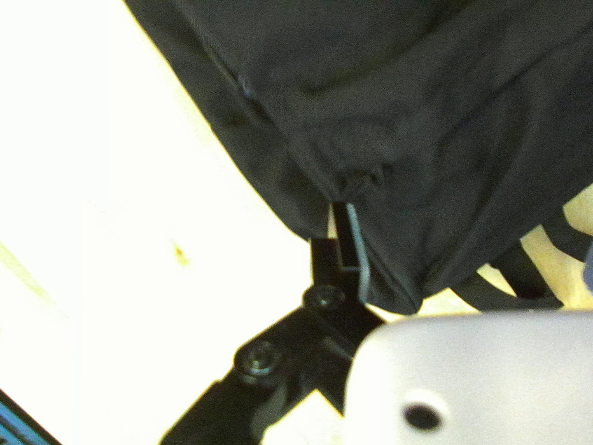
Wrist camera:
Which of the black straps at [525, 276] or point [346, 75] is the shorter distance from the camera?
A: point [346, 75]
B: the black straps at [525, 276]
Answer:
A: point [346, 75]
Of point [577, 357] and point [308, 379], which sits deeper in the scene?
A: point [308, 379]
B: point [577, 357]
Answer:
A: point [308, 379]
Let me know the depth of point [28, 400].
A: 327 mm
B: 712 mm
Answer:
A: 327 mm
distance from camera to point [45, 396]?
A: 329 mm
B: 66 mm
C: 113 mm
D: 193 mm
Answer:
A: 329 mm
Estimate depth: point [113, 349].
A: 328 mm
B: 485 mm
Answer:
A: 328 mm
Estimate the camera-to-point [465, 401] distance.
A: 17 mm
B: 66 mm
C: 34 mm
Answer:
B: 66 mm
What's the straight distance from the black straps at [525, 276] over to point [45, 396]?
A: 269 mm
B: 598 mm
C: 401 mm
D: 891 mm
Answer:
C: 401 mm
